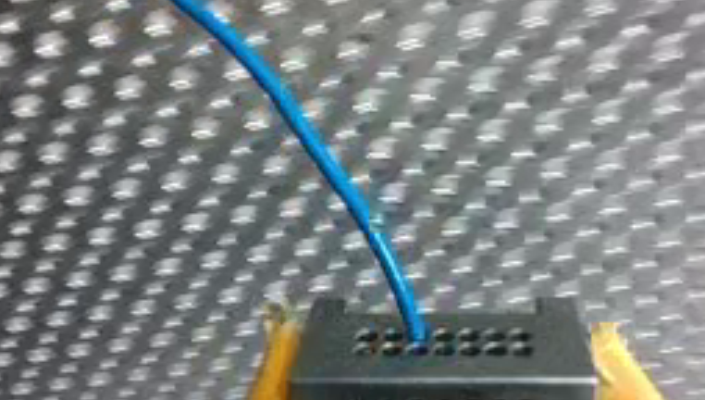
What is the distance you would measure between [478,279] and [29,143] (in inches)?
6.97

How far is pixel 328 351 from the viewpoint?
0.387 feet

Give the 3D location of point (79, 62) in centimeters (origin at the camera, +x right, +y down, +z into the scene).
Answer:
(-9.2, -4.6, 29.6)

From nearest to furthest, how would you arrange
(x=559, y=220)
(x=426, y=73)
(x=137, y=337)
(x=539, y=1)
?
(x=539, y=1), (x=426, y=73), (x=559, y=220), (x=137, y=337)

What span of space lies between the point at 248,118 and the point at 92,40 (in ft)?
0.182

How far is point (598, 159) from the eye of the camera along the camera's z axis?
29.2 centimetres

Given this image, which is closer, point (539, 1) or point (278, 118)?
point (539, 1)

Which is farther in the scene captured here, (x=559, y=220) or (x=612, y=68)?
(x=559, y=220)

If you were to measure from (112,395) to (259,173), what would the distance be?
15.9 cm

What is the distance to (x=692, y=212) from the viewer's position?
11.85 inches

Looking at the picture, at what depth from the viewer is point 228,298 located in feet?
1.176

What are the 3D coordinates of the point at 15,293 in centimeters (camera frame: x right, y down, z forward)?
(-14.3, 4.0, 37.1)

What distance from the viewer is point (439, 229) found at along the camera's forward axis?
0.321 m

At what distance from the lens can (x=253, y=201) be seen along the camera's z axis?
0.324m

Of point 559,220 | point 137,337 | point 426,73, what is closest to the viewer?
point 426,73

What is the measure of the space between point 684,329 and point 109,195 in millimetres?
237

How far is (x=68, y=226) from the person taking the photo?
342 mm

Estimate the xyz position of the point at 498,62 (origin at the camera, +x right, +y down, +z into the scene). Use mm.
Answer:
(48, -45, 274)

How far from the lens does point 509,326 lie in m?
0.120

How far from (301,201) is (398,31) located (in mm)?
81

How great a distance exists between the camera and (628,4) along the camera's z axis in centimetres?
25.6

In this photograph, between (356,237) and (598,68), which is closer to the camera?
(598,68)
